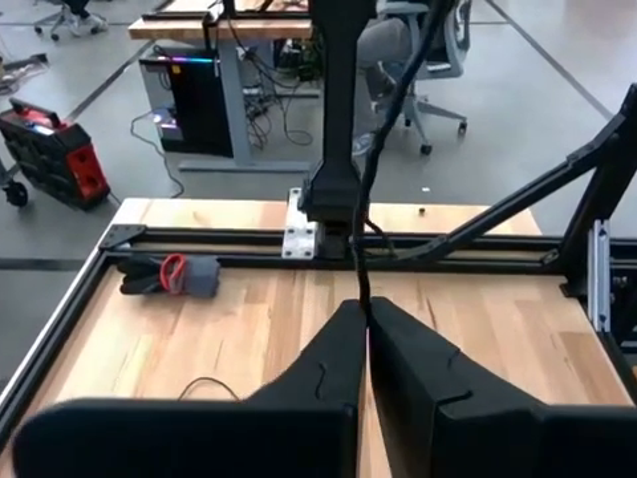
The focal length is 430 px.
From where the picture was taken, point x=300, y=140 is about 2.55 m away.
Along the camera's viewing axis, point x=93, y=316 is 0.61 m out.
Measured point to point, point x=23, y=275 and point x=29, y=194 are 0.63 m apart.
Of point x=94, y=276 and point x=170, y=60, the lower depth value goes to point x=94, y=276.
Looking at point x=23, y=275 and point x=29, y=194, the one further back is point x=29, y=194.
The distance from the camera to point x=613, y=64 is 3.48 m.
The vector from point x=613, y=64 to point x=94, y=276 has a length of 4.21 m.
